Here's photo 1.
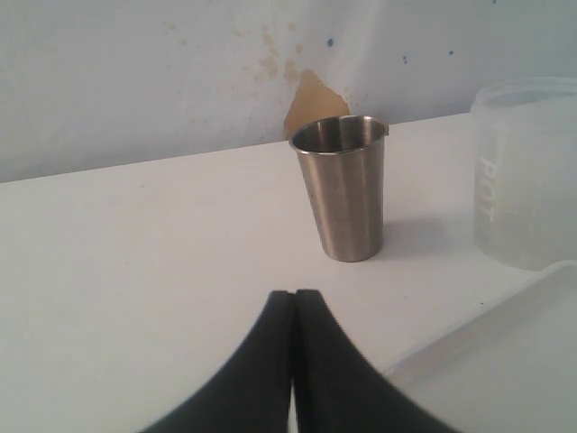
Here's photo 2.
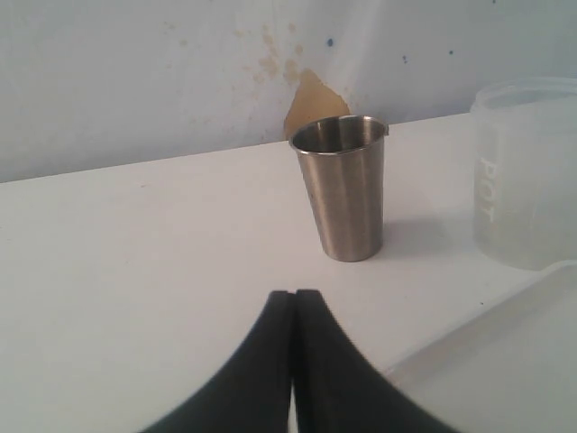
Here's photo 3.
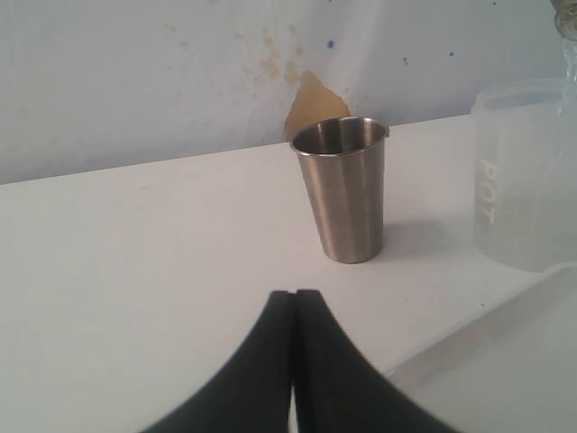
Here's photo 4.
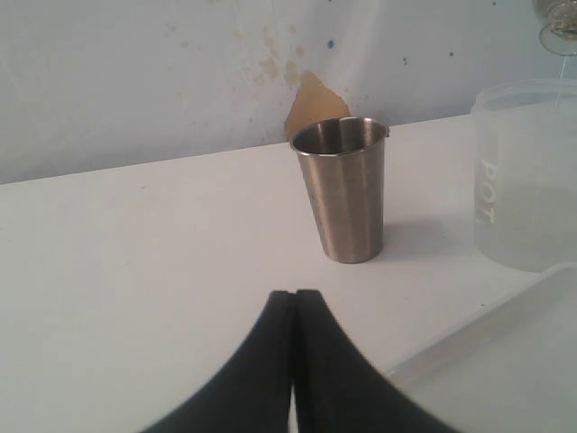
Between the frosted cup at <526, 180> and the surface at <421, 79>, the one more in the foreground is the frosted cup at <526, 180>.
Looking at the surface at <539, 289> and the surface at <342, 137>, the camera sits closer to the surface at <539, 289>.
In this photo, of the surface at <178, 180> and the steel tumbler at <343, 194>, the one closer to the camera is the steel tumbler at <343, 194>.
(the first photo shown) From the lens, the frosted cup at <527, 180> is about 347 mm away.
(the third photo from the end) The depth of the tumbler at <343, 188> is 389 mm.
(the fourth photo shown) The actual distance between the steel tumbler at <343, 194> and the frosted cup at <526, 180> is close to 144 mm.
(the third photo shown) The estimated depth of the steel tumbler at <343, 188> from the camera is 389 mm.
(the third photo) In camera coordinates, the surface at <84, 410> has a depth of 342 mm.
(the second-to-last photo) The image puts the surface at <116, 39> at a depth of 714 mm.
